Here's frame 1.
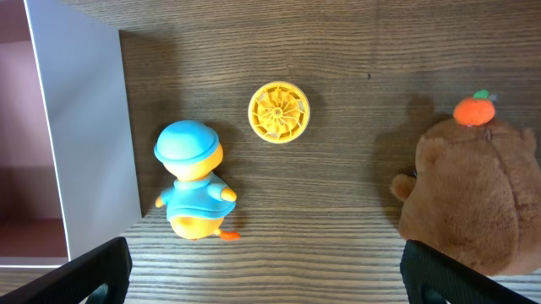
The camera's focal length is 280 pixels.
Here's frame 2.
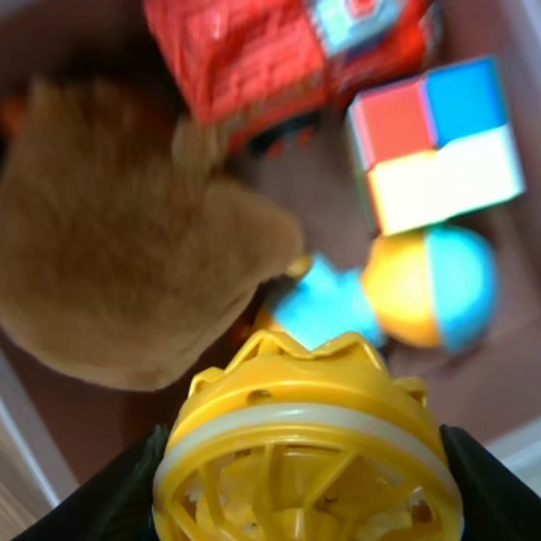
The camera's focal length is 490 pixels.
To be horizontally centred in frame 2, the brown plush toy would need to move right.
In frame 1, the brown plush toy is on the right.
